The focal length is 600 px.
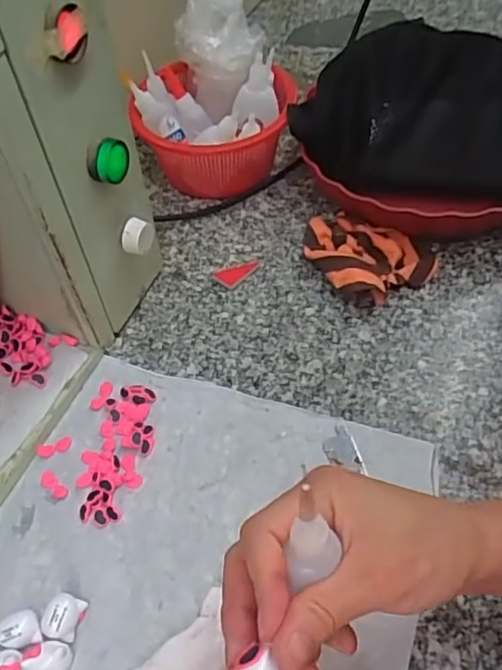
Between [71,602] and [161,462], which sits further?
[161,462]

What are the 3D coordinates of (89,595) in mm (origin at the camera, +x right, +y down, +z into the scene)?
(-103, 168, 362)

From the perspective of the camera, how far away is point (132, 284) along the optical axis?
49.8 centimetres

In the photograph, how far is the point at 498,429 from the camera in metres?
0.428

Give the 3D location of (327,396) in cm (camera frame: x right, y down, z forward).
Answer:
(5.6, 5.0, 45.2)

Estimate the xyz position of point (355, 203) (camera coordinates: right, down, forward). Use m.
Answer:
(0.086, -0.105, 0.527)

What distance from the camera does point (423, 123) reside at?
0.557 m

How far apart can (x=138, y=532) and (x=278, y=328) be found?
19.9 centimetres

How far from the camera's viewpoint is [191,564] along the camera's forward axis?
0.373 meters

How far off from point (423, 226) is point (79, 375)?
1.008ft

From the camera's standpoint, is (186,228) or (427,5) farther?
(427,5)

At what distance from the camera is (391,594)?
8.99 inches

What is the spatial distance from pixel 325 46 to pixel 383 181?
0.930ft

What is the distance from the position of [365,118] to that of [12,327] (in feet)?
1.147

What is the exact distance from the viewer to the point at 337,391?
17.87 inches

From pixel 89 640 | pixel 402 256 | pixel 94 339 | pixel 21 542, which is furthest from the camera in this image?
pixel 402 256

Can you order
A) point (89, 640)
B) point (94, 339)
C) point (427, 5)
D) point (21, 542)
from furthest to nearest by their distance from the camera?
point (427, 5) → point (94, 339) → point (21, 542) → point (89, 640)

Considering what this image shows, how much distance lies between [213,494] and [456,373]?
205 millimetres

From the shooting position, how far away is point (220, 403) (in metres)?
0.452

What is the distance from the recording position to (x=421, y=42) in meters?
0.556

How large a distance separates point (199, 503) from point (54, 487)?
10.4cm

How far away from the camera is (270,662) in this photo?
0.705 ft

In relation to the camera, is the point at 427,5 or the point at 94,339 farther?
the point at 427,5
